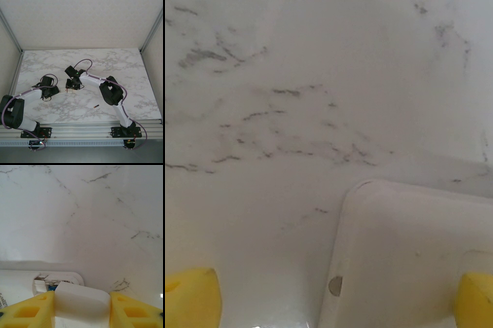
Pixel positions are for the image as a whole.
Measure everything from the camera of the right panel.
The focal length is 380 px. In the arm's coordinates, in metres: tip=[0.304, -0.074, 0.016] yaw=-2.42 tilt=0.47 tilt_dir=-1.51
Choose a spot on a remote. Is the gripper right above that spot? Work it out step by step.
Remote: at (435, 256)
Going straight down, the gripper lands at: (340, 290)
Error right in the image ≈ 0.020 m
Error up in the image ≈ 0.012 m
Image right, in the arm's axes = (cos(yaw), sin(yaw)) = (cos(-2.42), sin(-2.42)) = (-0.751, -0.661)
Image up, in the arm's axes = (-sin(yaw), cos(yaw)) = (0.661, -0.751)
Move = error right * image right + error up * image up = 0.020 * (-0.751, -0.661) + 0.012 * (0.661, -0.751) = (-0.007, -0.022) m
Goal = tip + move = (0.304, -0.074) + (-0.007, -0.022) = (0.297, -0.096) m
Distance to move = sqrt((-0.007)^2 + (-0.022)^2) = 0.023 m
Lined up (within 0.02 m)? 0.023 >= 0.02, so no
